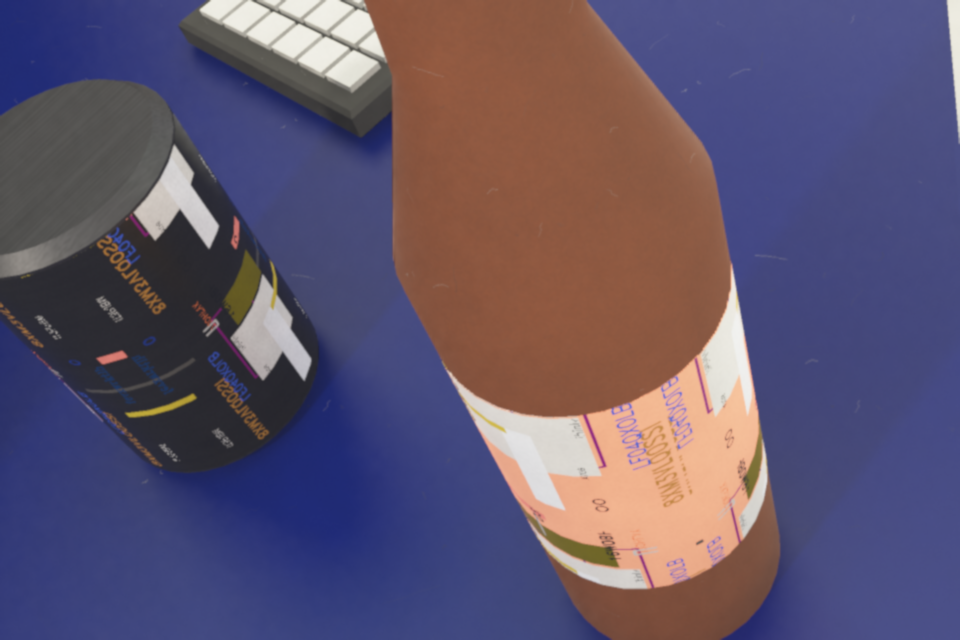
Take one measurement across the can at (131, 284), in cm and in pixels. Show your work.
True span ~ 12.6 cm
Edge pixels: (14, 107), (245, 455)
Apparent span = sqrt((245 - 14)**2 + (455 - 107)**2) = 418 px
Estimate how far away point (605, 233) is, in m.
0.178
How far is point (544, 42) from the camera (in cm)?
16.0
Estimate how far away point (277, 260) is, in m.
0.422
